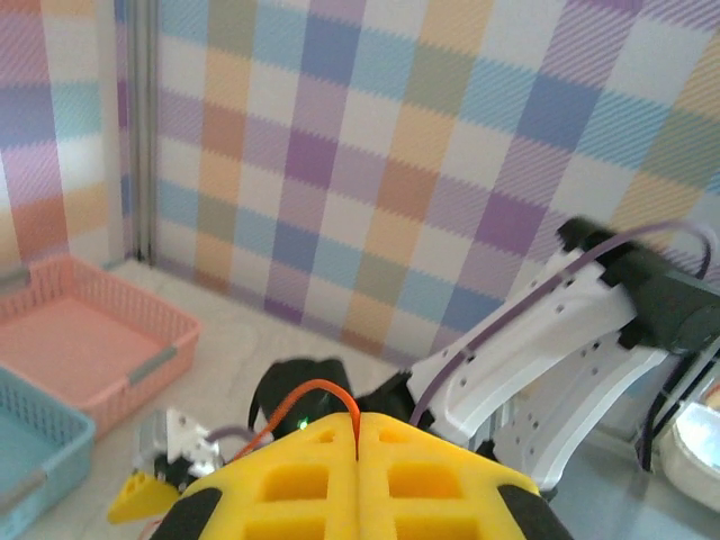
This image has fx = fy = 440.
1. How far into the scene is pixel [278, 244], counting from the camera in inches? Answer in a sentence.
Its depth is about 33.8 in.
2. What's farther from the viewpoint: pixel [659, 127] or pixel [426, 214]? Answer in a sentence.
That would be pixel [426, 214].
3. what is distance between pixel [278, 244] and pixel [659, 127]
Give it in inches. Tell me briefly.
roughly 25.0 in
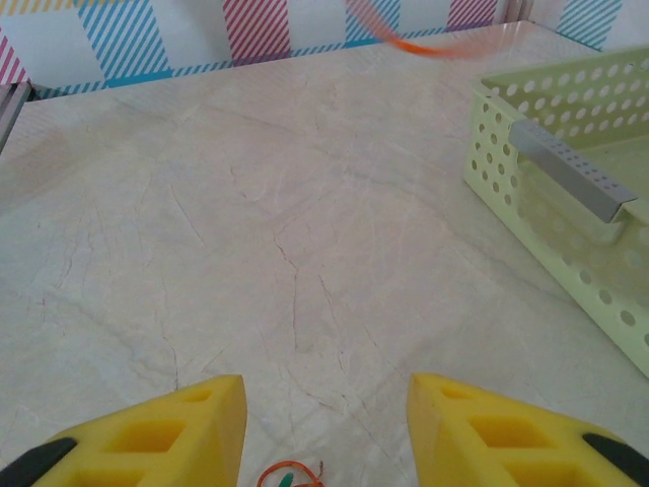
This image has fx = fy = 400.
4. How far into the scene is pixel [215, 424], counting from the camera in inches? Answer in a sentence.
Its depth is about 2.8 in.
5. What's farther from the viewpoint: pixel [569, 289] or pixel [45, 257]? Answer in a sentence.
That would be pixel [45, 257].
6. what is distance between pixel [624, 463] and pixel [541, 67]
Give it in inches. Tell me briefly.
roughly 11.8 in
